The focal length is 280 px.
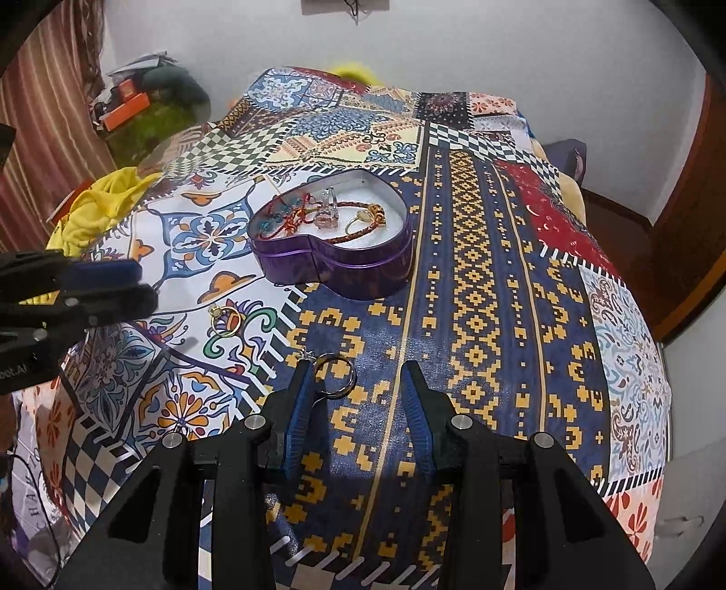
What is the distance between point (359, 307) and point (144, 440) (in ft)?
0.464

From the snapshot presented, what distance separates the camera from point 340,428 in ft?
0.375

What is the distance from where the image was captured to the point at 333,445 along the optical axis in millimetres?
109

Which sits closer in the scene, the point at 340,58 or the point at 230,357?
the point at 230,357

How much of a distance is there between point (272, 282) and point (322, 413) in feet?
0.298

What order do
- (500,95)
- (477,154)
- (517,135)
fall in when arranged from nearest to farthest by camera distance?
(477,154), (517,135), (500,95)

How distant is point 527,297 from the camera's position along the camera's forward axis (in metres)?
0.142

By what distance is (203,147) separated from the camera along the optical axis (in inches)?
15.66

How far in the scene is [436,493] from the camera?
8.8cm

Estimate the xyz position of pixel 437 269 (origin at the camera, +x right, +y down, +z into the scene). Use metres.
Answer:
(0.050, -0.018, 0.163)

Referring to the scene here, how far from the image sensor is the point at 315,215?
0.586ft

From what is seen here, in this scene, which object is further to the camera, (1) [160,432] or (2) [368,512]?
(1) [160,432]

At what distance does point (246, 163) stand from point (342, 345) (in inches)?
10.54

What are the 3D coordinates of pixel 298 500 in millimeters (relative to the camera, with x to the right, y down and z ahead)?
(-23, 82, 92)

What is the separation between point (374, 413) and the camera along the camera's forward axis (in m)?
0.117

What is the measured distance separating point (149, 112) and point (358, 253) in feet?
5.626

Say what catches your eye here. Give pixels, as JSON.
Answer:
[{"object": "silver ring", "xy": [337, 376]}]

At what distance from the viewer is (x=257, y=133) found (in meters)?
0.329
